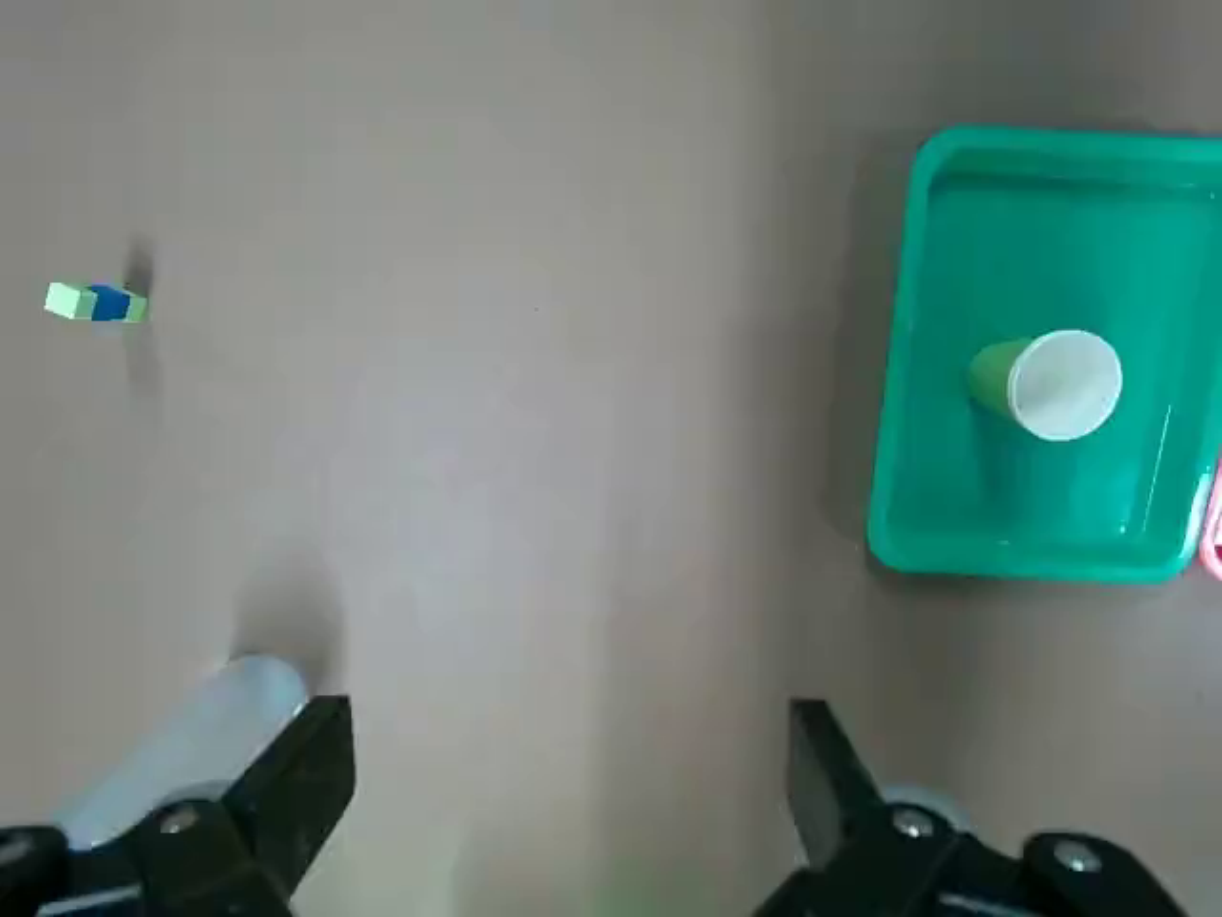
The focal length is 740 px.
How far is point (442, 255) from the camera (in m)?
0.575
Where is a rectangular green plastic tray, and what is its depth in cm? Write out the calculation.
Location: (1037, 230)
Opposite edges: (1039, 578), (1064, 132)
Size in pixels = √((1064 − 1039)² + (578 − 132)²) = 447 px
Physical size ≈ 33.7 cm
Distance = focal length × physical size ÷ size in pixels = 740 × 33.7 ÷ 447 = 55.8 cm
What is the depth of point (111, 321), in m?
0.589
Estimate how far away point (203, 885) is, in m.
0.078
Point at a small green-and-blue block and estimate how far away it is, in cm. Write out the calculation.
Location: (86, 304)
Opposite edges: (47, 299), (146, 307)
Size in pixels = √((146 − 47)² + (307 − 299)²) = 99 px
Physical size ≈ 7.5 cm
Distance = focal length × physical size ÷ size in pixels = 740 × 7.5 ÷ 99 = 56.1 cm
